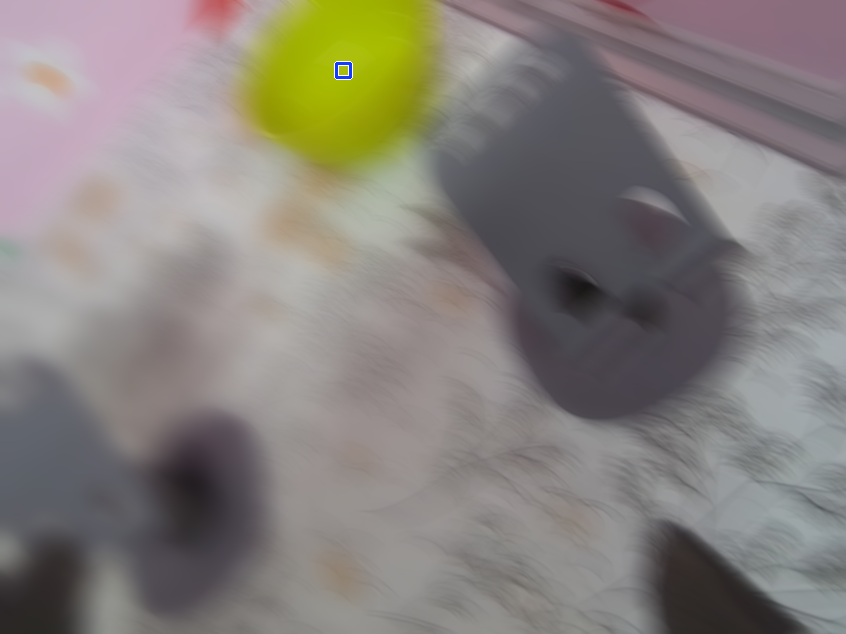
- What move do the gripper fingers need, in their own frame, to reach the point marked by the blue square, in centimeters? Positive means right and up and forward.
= [-1.0, 1.0, 30.0]
